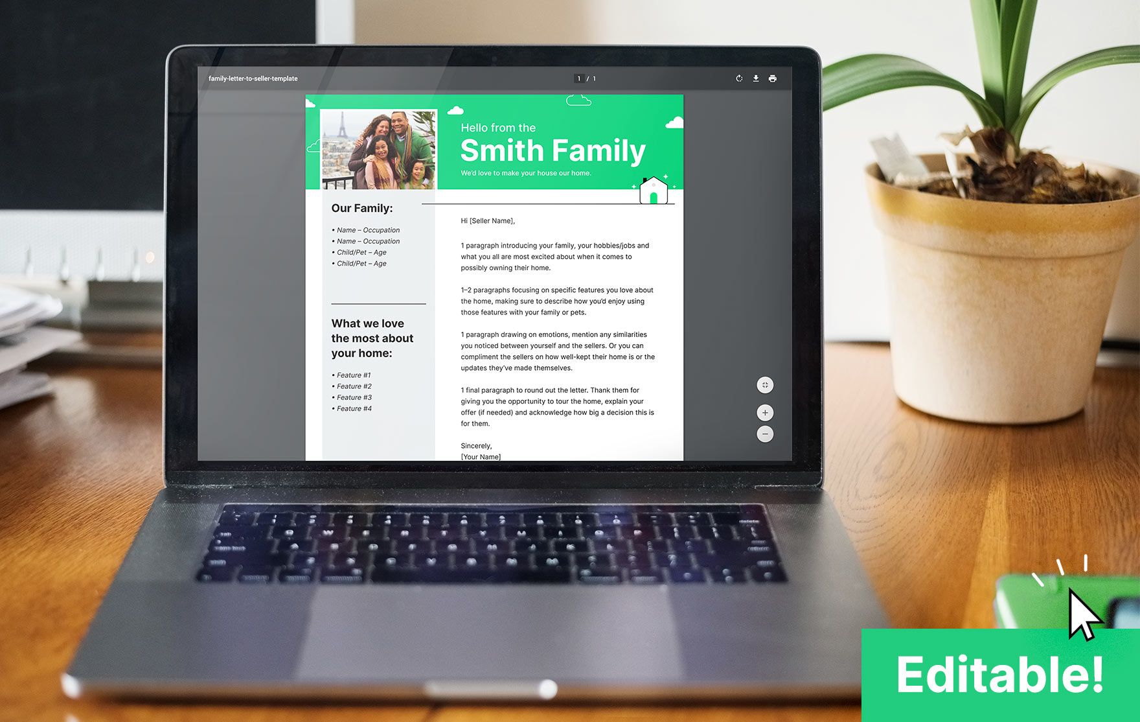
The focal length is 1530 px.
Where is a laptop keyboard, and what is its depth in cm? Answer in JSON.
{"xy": [493, 546], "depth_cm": 73.3}
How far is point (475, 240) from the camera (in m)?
0.81
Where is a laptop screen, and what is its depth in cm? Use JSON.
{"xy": [496, 266], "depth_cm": 80.9}
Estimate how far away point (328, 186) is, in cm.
80.7
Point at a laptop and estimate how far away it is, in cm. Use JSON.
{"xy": [490, 388], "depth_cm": 80.9}
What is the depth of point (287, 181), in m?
0.81
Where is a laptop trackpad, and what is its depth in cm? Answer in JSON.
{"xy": [491, 633], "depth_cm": 66.5}
